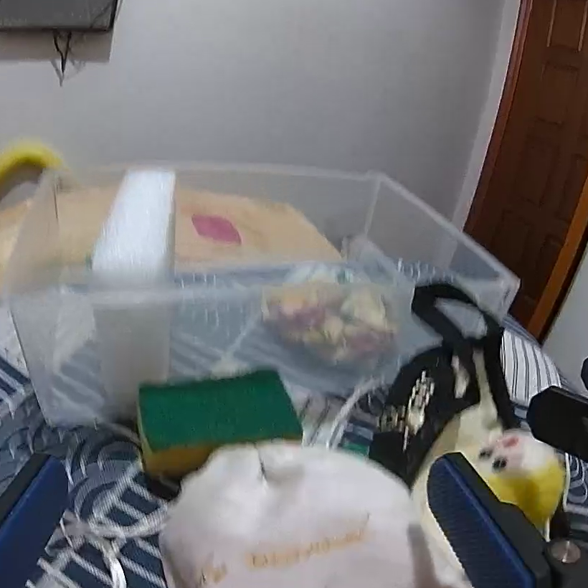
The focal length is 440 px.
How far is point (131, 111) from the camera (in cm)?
132.2
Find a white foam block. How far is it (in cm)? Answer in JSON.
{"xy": [134, 252], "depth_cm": 16.7}
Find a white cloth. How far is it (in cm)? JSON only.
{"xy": [310, 586], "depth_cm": 10.5}
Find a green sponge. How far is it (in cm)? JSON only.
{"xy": [186, 421], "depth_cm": 17.1}
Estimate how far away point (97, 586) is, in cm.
13.9
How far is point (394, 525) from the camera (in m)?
0.119
